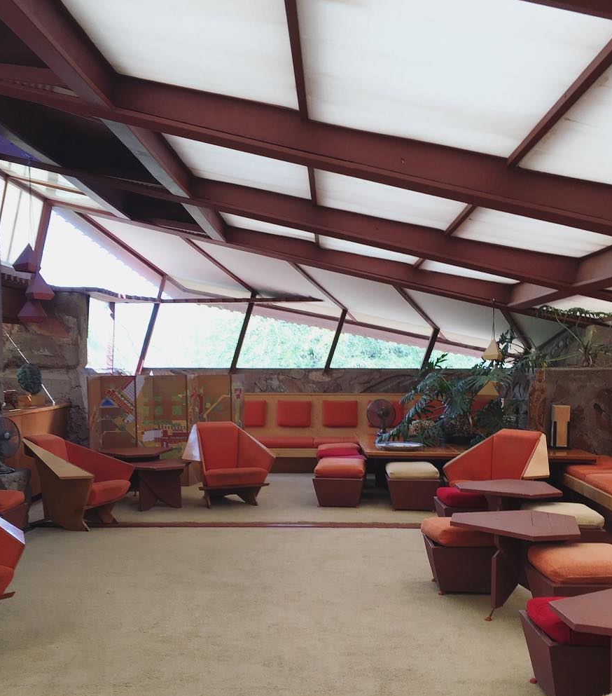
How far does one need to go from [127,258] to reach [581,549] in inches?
339

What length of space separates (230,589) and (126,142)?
306 centimetres

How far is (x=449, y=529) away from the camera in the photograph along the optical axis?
473 cm

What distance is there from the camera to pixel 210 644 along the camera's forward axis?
3925 millimetres

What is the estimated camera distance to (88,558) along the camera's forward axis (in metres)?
5.71

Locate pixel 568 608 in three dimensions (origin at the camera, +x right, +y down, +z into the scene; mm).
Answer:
(965, 960, 2759)

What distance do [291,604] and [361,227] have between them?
3194mm

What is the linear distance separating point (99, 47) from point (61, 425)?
594 centimetres

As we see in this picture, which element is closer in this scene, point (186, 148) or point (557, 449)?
point (186, 148)

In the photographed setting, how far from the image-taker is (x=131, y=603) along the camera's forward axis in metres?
4.60

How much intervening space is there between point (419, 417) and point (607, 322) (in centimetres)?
266

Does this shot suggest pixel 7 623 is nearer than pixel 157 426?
Yes

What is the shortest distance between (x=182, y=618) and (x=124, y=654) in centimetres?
59

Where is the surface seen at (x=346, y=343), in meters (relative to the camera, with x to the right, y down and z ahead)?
(0.62, -0.06, 11.58)

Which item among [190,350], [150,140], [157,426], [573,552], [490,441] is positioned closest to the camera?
[573,552]

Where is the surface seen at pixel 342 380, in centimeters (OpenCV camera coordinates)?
(55, 51, 1144)

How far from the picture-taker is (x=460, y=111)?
145 inches

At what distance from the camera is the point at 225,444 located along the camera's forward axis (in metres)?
8.04

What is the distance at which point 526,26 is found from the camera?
2787mm

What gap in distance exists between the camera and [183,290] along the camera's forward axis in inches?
466

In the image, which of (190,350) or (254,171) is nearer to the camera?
(254,171)

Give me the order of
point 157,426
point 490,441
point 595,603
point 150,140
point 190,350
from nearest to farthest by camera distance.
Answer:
point 595,603 < point 150,140 < point 490,441 < point 157,426 < point 190,350

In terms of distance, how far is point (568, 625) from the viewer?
2.78 m
